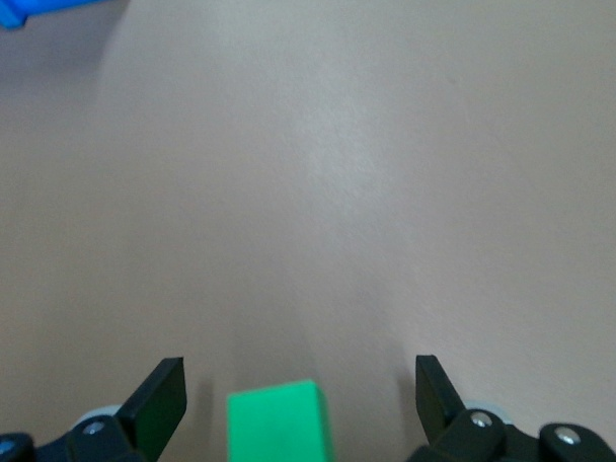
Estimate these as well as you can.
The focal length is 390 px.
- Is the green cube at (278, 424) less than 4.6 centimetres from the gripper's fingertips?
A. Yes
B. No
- A.
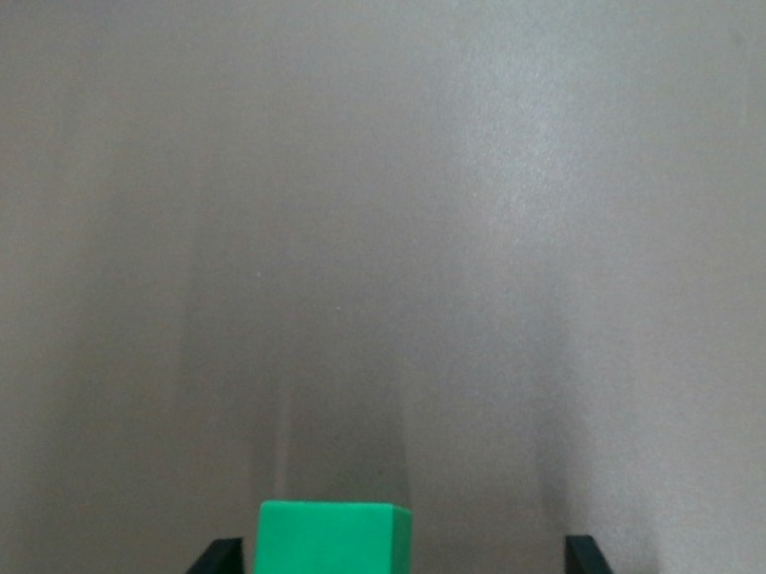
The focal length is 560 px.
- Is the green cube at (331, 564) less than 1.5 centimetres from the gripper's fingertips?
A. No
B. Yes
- A.
